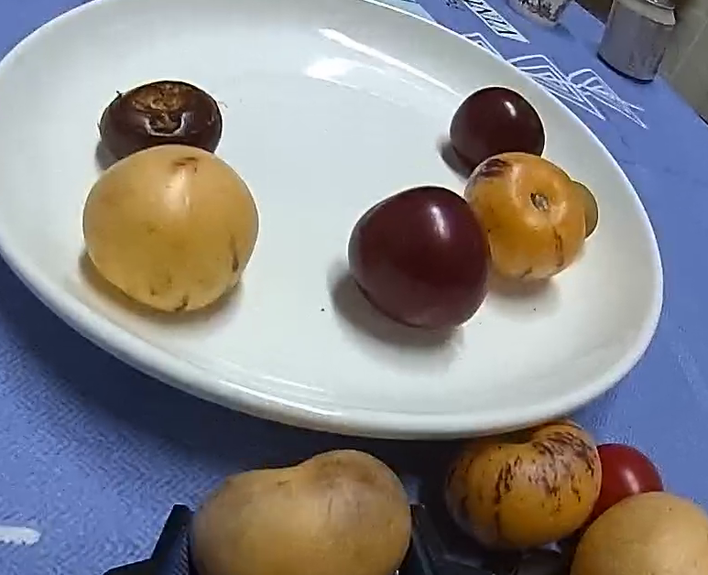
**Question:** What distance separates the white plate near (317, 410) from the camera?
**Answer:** roughly 0.109m

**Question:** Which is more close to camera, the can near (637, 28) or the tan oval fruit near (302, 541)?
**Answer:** the tan oval fruit

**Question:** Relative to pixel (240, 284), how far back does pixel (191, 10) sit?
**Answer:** roughly 0.081m

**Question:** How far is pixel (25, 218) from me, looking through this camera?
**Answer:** roughly 0.131m

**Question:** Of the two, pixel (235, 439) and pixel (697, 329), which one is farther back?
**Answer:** pixel (697, 329)

